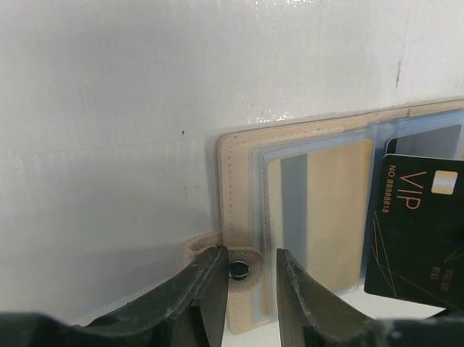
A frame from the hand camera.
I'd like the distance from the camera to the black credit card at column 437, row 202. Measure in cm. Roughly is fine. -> That's 17 cm.
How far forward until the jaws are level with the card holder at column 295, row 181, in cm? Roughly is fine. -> 3 cm more.
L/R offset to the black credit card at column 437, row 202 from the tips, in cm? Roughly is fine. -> 9 cm right, approximately.
